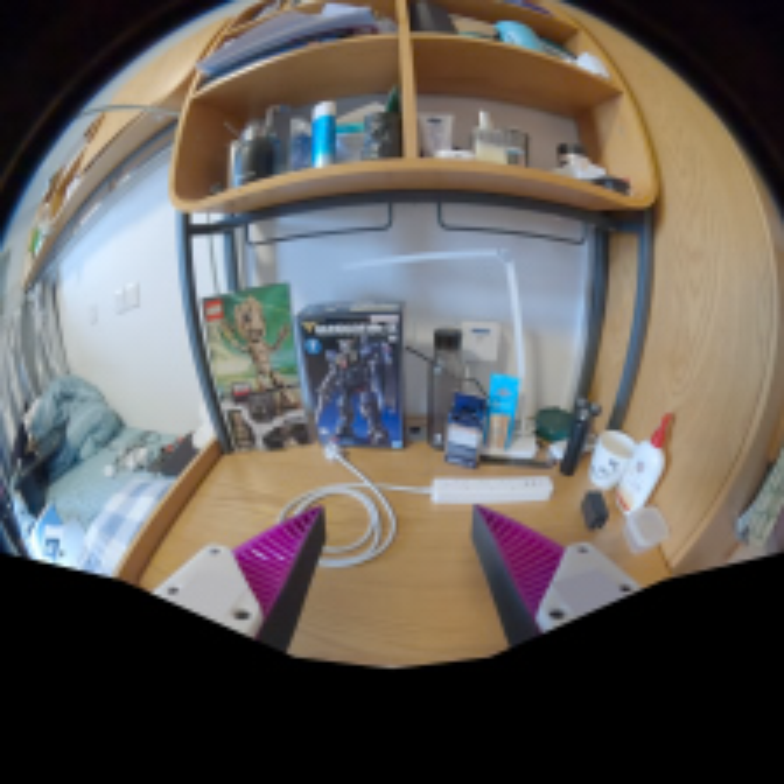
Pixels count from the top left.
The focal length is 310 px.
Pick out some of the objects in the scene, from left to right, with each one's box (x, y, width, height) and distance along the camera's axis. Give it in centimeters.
dark blue robot box: [298, 301, 104, 147], 55.2 cm
white desk lamp: [343, 248, 193, 210], 60.6 cm
clear water bottle: [427, 329, 39, 119], 57.8 cm
white power strip: [430, 476, 123, 28], 49.4 cm
blue small box: [444, 392, 42, 77], 56.5 cm
blue small box: [483, 374, 35, 74], 56.6 cm
black cylindrical bottle: [560, 399, 42, 77], 47.4 cm
black power adapter: [581, 490, 28, 38], 40.8 cm
white mug: [588, 430, 49, 60], 49.4 cm
white glue bottle: [616, 413, 56, 101], 36.8 cm

